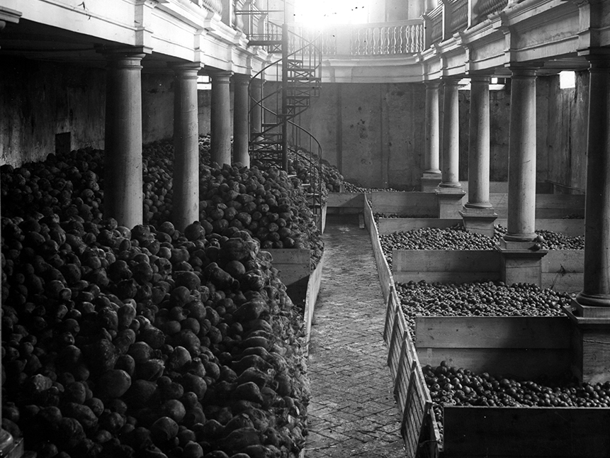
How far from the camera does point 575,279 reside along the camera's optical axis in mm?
13208

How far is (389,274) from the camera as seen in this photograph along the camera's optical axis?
12838 mm

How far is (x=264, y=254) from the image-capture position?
33.5 feet

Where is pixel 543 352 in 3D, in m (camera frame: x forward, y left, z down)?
(9.82, -2.84, 1.48)

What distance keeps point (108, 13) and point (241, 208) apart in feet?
19.6

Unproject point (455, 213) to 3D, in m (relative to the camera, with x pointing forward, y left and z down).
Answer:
(20.28, -3.70, -0.39)

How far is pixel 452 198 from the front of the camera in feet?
66.2

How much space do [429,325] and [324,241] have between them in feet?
30.1

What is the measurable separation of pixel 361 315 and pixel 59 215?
15.5ft

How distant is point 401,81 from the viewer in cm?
2475

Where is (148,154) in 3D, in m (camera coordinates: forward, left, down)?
(16.80, 3.17, -1.50)

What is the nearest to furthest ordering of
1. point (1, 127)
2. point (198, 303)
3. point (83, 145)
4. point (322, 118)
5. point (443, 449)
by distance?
point (443, 449), point (198, 303), point (1, 127), point (83, 145), point (322, 118)

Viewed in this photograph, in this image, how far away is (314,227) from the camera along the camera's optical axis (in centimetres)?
1573

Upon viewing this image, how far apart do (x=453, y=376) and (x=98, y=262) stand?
4284 mm

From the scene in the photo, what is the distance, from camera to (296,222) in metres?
13.8

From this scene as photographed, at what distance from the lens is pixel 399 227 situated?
17116 millimetres

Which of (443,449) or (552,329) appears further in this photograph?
(552,329)

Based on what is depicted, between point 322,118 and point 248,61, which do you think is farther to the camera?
point 322,118

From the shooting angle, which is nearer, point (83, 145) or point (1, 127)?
point (1, 127)

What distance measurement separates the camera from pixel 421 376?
26.0ft

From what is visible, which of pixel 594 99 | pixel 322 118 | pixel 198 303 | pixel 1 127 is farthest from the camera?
pixel 322 118

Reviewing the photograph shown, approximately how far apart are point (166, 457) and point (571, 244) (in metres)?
11.5

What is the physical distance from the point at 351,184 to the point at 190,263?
58.2 feet
